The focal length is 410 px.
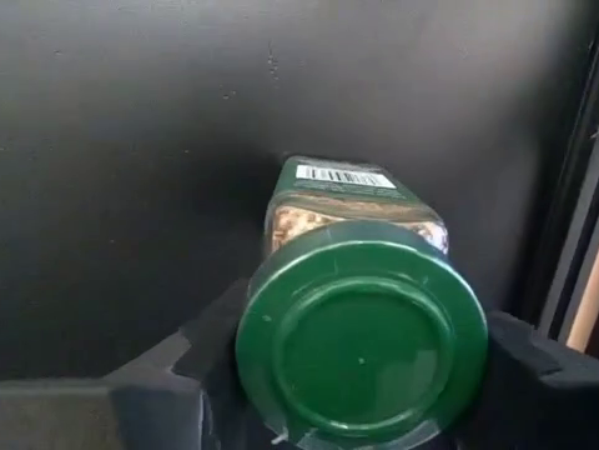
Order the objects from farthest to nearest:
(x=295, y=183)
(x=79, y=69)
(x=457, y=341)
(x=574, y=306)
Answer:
(x=574, y=306), (x=79, y=69), (x=295, y=183), (x=457, y=341)

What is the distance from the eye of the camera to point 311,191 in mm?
109

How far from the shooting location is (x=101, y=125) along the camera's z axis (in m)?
0.158

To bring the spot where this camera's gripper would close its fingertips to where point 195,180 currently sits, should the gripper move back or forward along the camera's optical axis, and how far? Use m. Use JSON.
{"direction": "forward", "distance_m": 0.061}

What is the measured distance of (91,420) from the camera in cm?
3.6

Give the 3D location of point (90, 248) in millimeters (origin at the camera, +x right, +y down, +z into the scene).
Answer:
(-89, 10, 172)

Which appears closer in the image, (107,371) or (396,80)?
(396,80)

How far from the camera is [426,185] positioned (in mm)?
185

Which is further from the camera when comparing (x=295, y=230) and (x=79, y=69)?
(x=79, y=69)

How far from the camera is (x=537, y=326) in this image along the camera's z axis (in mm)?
202

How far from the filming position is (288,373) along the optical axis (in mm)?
72

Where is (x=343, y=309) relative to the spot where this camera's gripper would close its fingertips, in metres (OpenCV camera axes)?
(-0.004, -0.005, -0.039)

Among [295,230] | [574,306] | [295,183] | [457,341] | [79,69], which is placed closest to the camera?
[457,341]

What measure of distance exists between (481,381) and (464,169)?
0.431ft

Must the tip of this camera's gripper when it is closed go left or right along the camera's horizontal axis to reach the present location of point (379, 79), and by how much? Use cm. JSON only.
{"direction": "right", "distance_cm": 2.2}

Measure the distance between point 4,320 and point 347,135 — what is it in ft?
0.558

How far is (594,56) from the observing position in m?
0.175

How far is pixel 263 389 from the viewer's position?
0.242 ft

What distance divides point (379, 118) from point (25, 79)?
0.138 m

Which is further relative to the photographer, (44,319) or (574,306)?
(574,306)

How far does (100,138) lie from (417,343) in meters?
0.144

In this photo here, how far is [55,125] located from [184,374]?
13.7 cm

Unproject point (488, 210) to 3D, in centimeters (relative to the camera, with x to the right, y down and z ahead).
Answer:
(9.2, -0.7, 19.4)

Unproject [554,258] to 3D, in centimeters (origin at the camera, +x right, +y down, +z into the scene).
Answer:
(12.3, 1.6, 19.2)

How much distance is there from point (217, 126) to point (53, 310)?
0.109 metres

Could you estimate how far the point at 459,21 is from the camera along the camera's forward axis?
165 mm

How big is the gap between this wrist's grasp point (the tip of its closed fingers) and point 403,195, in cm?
3.4
